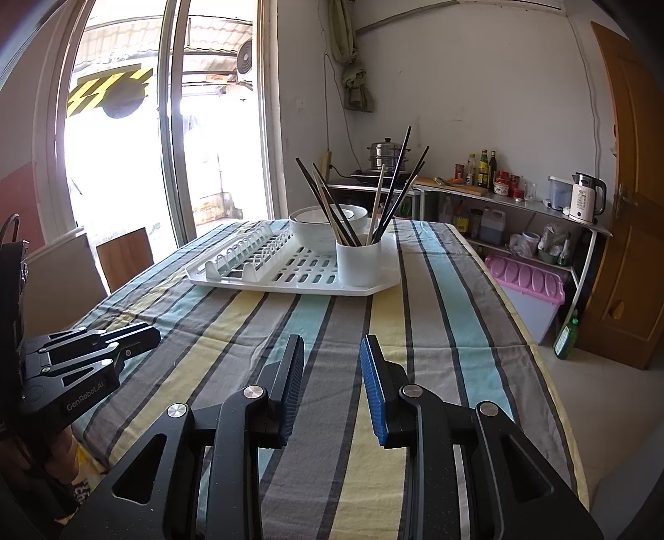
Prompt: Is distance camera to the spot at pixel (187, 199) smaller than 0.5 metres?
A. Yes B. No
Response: B. No

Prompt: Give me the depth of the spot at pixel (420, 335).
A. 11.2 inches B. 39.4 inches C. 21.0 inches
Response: A. 11.2 inches

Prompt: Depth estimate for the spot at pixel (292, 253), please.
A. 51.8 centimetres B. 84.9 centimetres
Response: A. 51.8 centimetres

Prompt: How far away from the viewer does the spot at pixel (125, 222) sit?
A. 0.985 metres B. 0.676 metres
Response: A. 0.985 metres

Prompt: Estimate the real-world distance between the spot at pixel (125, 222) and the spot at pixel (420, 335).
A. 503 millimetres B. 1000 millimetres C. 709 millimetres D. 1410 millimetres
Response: D. 1410 millimetres

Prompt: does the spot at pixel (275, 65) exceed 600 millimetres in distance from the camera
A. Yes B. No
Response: A. Yes

